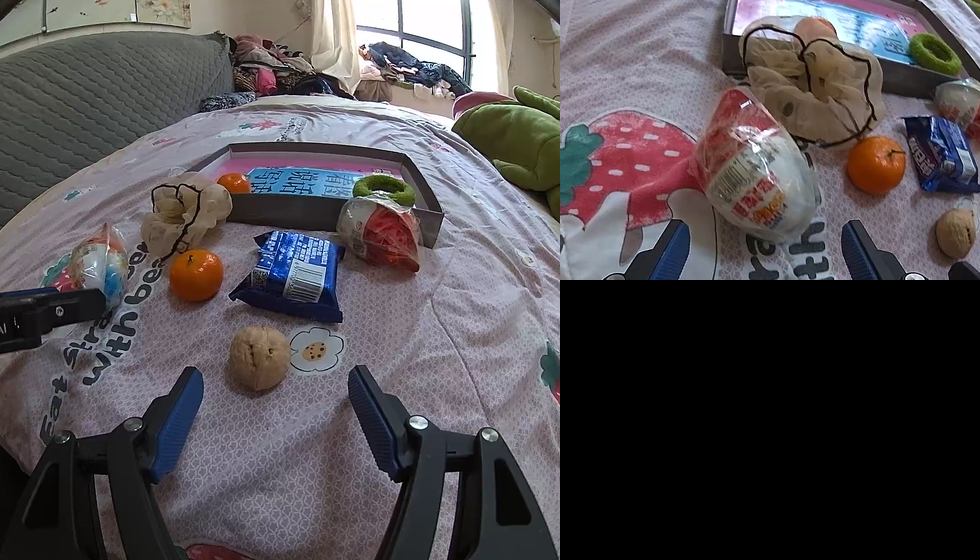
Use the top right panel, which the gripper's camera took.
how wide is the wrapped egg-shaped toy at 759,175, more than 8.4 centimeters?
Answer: No.
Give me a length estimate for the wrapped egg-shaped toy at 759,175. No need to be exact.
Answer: close to 7 centimeters
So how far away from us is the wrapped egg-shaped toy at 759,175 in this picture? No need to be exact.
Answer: 12 centimeters.
